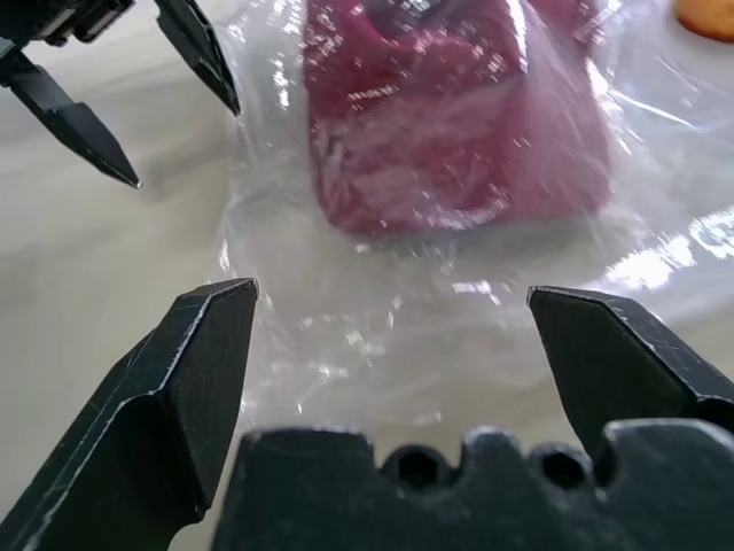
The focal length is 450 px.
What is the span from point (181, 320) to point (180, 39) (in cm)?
17.7

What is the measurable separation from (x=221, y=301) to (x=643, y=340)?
6.9 cm

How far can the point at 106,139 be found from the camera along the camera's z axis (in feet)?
0.637

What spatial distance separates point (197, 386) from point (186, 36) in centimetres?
18.6

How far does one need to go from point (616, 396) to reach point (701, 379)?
0.046 feet

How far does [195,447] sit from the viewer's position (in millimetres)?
64

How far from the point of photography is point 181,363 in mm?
63

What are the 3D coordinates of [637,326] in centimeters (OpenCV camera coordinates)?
(4.3, 0.8, 7.0)

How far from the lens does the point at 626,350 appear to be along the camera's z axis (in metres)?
0.070

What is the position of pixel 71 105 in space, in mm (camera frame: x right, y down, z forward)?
(-120, -70, 185)

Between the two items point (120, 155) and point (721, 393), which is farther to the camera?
point (120, 155)

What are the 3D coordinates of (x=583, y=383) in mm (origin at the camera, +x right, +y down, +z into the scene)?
(41, 20, 83)

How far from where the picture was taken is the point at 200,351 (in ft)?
0.226

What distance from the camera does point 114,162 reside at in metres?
0.195

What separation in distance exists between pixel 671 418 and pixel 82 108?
224 millimetres

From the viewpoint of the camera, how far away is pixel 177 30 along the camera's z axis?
0.197 metres

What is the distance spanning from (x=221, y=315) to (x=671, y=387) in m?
0.070

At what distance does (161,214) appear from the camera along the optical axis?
0.197 metres

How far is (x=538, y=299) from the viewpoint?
0.329 feet
